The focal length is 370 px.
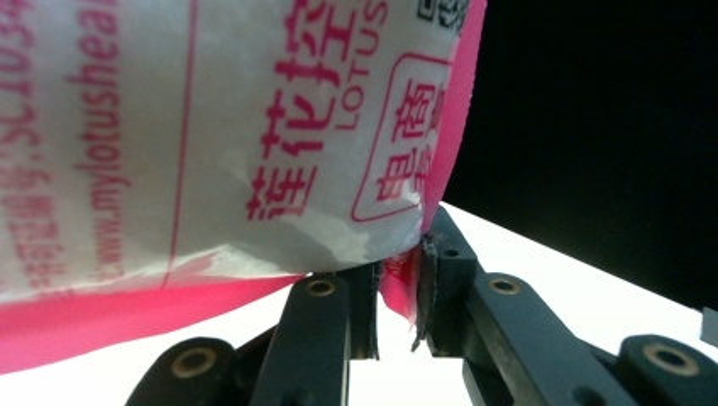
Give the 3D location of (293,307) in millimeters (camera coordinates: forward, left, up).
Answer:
(65, 11, -19)

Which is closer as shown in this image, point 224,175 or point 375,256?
point 224,175

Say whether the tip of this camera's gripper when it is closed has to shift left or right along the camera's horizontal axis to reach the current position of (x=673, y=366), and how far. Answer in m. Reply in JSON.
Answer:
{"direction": "right", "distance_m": 0.036}

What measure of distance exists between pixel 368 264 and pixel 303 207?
0.94 inches

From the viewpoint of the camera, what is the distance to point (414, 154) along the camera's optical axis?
6.8 centimetres

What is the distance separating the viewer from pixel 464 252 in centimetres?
7.6

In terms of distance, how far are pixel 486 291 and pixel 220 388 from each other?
0.048 metres

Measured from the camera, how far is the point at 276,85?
4.9cm

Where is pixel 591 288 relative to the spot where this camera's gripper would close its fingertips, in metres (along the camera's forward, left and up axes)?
(0.142, -0.153, -0.054)

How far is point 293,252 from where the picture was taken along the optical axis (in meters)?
0.069

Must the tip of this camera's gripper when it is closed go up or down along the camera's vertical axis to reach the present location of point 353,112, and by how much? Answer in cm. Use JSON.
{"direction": "up", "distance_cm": 2.0}

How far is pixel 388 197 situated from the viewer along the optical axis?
7.0 cm

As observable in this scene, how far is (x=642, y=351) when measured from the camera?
2.21 inches

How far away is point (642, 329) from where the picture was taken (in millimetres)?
222

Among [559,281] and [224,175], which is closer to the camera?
[224,175]

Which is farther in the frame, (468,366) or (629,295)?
(629,295)

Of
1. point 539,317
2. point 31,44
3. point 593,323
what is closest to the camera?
point 31,44

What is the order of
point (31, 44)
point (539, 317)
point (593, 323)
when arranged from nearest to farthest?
point (31, 44), point (539, 317), point (593, 323)

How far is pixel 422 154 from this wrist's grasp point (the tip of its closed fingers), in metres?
0.046

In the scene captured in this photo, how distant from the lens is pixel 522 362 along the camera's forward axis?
2.04 inches

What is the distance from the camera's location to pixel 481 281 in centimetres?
7.2

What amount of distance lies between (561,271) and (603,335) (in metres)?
0.061

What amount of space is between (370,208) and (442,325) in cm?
3.1

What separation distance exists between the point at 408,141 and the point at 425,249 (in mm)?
25

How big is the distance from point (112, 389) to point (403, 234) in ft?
0.463

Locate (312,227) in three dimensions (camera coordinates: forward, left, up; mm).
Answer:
(67, 8, -5)

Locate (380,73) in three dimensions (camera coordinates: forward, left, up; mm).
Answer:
(54, -3, 19)
